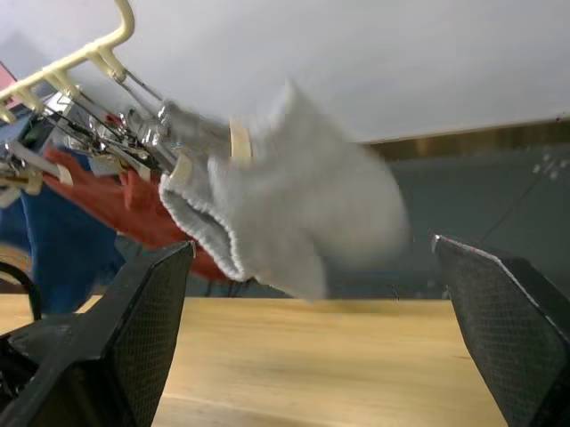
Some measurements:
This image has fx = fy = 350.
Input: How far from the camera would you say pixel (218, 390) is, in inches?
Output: 13.7 in, roughly.
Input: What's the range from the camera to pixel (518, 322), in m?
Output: The depth is 0.067 m.
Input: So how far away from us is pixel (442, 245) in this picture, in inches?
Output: Its depth is about 4.1 in.
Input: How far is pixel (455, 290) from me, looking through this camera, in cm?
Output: 9.4 cm from the camera.
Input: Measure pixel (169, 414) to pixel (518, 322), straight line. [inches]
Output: I get 15.1 in.
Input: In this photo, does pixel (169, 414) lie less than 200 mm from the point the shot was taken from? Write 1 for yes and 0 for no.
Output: 0
